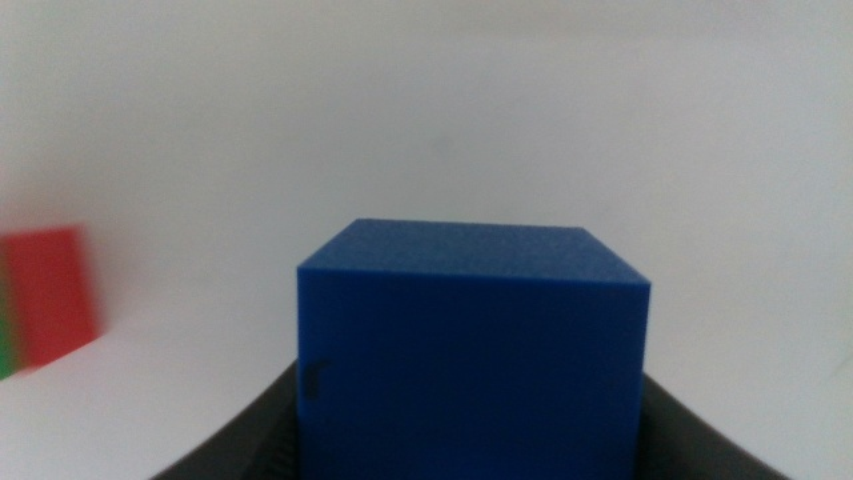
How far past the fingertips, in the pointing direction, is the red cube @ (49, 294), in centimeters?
10.9 cm more.
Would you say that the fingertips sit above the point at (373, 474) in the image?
Yes.
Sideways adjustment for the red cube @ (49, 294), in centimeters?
From here, 15.1 cm to the left.
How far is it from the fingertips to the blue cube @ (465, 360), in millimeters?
approx 28 mm
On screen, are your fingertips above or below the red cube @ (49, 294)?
The fingertips appear below the red cube @ (49, 294) in the image.
